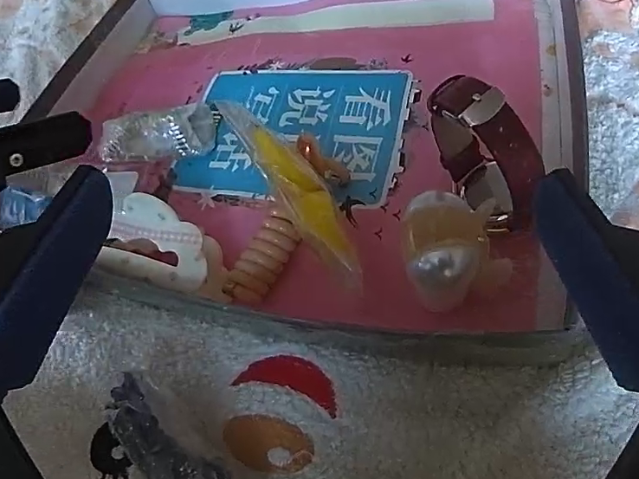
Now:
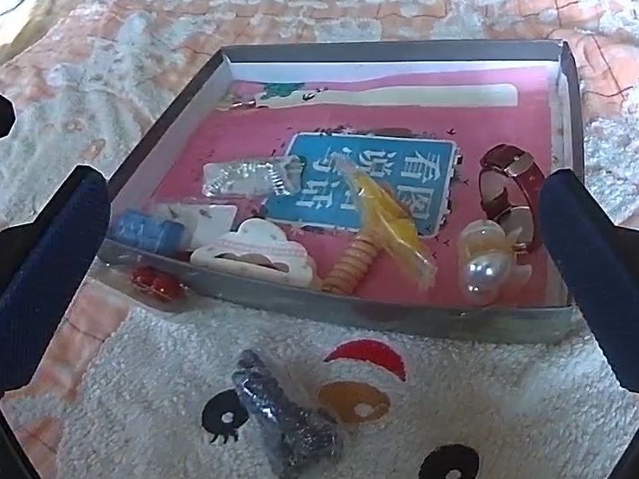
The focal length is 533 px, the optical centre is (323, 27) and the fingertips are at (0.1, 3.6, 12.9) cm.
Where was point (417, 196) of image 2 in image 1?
[360, 148]
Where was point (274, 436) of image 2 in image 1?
out of view
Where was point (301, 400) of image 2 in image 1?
[190, 446]
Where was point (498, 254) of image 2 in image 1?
[459, 246]
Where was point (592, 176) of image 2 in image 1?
[598, 111]
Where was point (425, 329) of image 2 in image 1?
[365, 344]
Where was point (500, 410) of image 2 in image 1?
[467, 466]
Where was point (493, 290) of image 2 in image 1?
[455, 294]
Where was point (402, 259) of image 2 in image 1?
[321, 251]
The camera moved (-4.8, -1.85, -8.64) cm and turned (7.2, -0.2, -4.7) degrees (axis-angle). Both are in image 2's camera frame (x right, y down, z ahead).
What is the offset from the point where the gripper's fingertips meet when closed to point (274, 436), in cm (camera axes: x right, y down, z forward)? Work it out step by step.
In image 1: out of view, so can't triangulate
Estimated depth ~ 18.4 cm
Right of the camera ~ -2.2 cm
Down from the camera ~ 18.2 cm
Offset = (right, down, depth) - fingertips = (-2.2, 18.2, 18.4) - (0.1, 3.6, 12.9) = (-2.3, 14.6, 5.5) cm
Would the fingertips close on that exact spot? no
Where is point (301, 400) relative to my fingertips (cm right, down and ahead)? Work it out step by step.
In image 1: (190, 446)
Lens distortion: too large to triangulate
Estimated depth ~ 21.2 cm
Right of the camera ~ -1.1 cm
Down from the camera ~ 18.0 cm
Offset = (right, down, depth) - fingertips = (-1.1, 18.0, 21.2) - (0.1, 3.6, 12.9) = (-1.2, 14.4, 8.3) cm
Would the fingertips close on that exact spot? no
